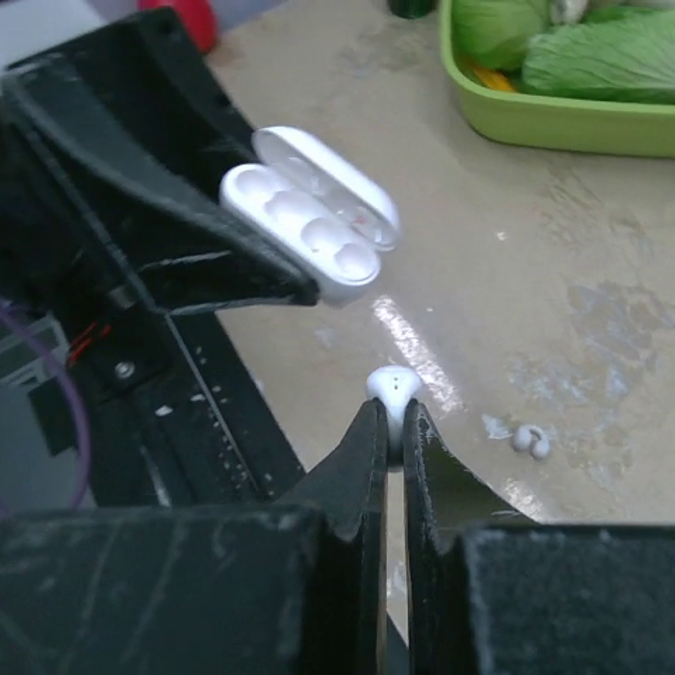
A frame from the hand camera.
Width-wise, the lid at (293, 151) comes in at 0.7 inches.
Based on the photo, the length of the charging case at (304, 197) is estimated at 2.5 inches.
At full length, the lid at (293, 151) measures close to 2.5 inches.
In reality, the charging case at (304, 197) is 1.5 inches wide.
